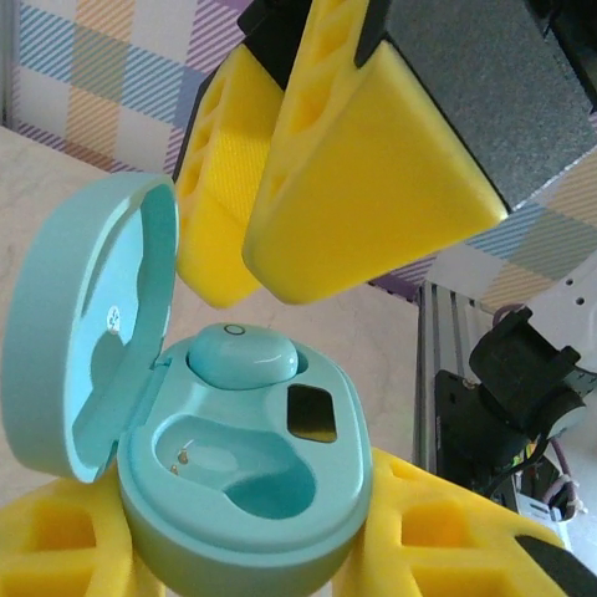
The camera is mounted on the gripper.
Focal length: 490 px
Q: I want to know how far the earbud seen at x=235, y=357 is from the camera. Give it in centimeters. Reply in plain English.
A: The depth of the earbud seen at x=235, y=357 is 8.9 cm.
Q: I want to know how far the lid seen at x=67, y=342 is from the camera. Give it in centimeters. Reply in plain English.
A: The depth of the lid seen at x=67, y=342 is 5.3 cm.
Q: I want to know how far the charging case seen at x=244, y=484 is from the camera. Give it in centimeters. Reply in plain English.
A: The depth of the charging case seen at x=244, y=484 is 7.4 cm.
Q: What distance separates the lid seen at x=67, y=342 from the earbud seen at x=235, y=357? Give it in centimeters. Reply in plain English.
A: Measured point to point, the lid seen at x=67, y=342 and the earbud seen at x=235, y=357 are 4.1 cm apart.
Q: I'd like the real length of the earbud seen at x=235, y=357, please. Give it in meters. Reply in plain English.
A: The length of the earbud seen at x=235, y=357 is about 0.021 m.
